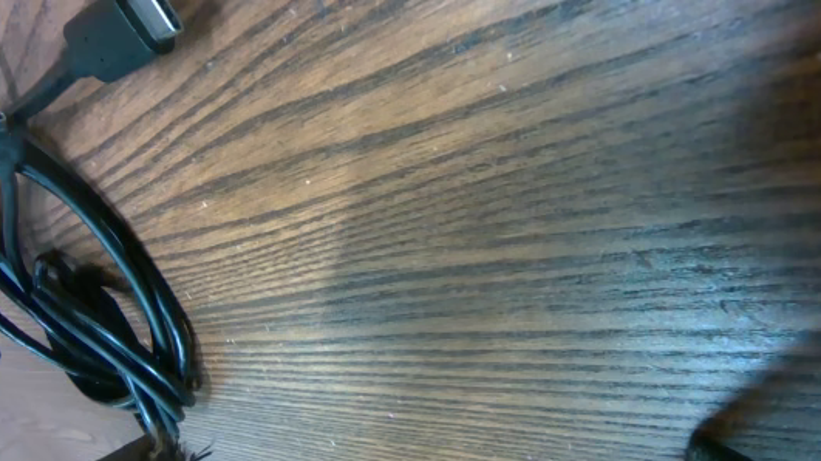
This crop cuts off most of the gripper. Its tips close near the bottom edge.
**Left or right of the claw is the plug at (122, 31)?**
left

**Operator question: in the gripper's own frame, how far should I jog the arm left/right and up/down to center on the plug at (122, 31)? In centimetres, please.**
6.4 left, 7.4 up

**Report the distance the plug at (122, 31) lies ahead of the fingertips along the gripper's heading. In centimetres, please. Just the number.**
3.8

